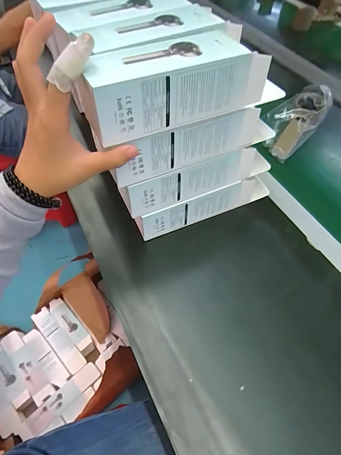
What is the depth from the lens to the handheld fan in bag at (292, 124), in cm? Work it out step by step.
Opposite edges: (265, 147), (328, 86)
Real span parallel to the image plane ≈ 17.6 cm
Span in pixels = √((328 − 265)² + (147 − 86)²) = 88 px
Focal length ≈ 270 px
Distance = focal length × real span ÷ span in pixels = 270 × 17.6 ÷ 88 = 54.0 cm
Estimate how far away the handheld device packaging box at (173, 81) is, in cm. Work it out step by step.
Opposite edges: (83, 111), (271, 57)
Real span parallel to the image plane ≈ 20.2 cm
Span in pixels = √((271 − 83)² + (111 − 57)²) = 196 px
Distance = focal length × real span ÷ span in pixels = 270 × 20.2 ÷ 196 = 27.8 cm
